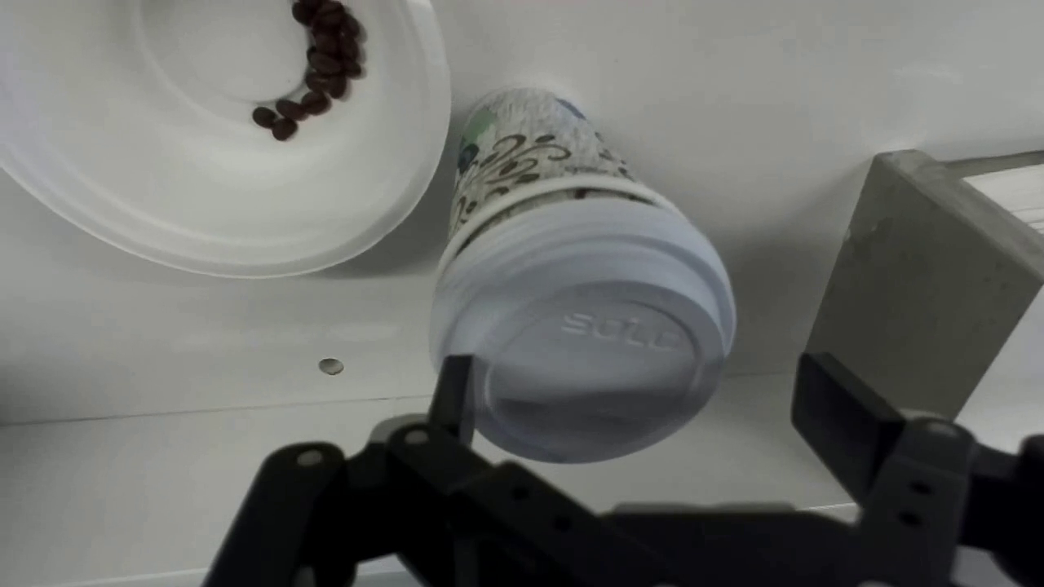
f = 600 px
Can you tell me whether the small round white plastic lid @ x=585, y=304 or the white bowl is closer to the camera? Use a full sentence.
When the small round white plastic lid @ x=585, y=304 and the white bowl are compared by distance to the camera, the closer is the small round white plastic lid.

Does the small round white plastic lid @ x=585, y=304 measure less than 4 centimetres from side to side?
Nope.

